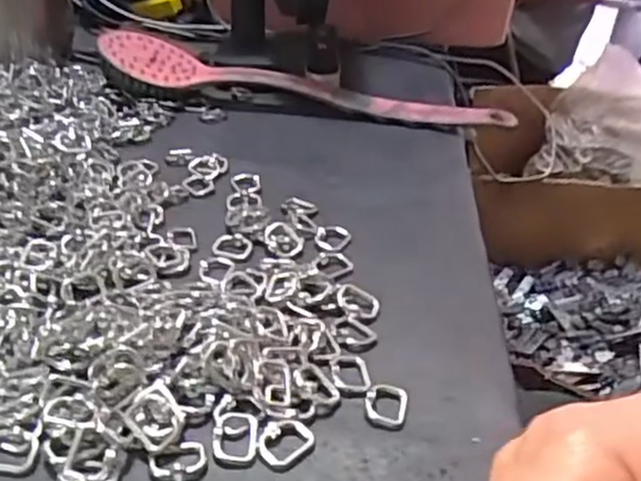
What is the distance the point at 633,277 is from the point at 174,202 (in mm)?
465

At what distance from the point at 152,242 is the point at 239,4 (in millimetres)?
387

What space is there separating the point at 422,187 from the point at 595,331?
0.738ft

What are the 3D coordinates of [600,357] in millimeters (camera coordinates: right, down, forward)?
(214, 90, 568)

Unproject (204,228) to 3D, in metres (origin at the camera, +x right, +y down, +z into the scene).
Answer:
(-0.066, -0.007, 0.411)

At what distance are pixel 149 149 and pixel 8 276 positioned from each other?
17.8cm

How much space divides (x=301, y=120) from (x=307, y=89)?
2.5 centimetres

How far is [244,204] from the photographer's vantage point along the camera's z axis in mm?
427

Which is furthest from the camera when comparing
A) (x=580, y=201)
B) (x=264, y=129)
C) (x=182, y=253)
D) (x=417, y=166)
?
(x=580, y=201)

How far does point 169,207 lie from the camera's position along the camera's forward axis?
0.43 meters

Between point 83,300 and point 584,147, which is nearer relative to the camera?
point 83,300

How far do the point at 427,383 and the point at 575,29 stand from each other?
1352 millimetres

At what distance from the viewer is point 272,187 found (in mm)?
455

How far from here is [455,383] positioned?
1.053ft

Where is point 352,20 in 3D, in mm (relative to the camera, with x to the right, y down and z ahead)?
(32, -217, 718)

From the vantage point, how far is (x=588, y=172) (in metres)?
0.94

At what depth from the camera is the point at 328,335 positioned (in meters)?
0.33

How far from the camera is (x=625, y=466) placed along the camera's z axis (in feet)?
0.52

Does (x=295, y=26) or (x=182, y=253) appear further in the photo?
(x=295, y=26)

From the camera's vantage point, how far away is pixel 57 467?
10.25 inches

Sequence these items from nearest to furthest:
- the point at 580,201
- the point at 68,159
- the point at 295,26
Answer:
the point at 68,159 < the point at 295,26 < the point at 580,201

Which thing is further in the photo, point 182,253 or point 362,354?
point 182,253

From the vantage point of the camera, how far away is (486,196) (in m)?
0.67
